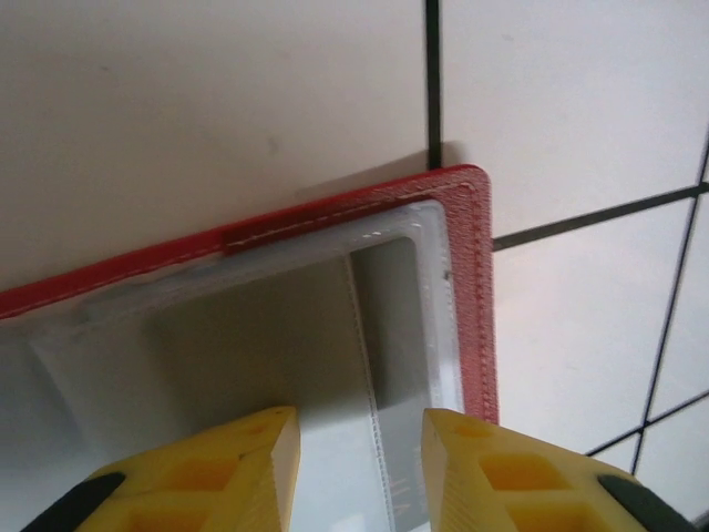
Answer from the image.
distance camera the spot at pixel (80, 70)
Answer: 6.7 centimeters
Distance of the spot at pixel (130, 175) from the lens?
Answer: 7.5 centimeters
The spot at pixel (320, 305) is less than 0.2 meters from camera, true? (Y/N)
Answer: Y
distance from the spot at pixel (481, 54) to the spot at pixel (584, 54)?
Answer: 3.0 centimeters
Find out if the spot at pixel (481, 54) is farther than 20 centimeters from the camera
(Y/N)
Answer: N
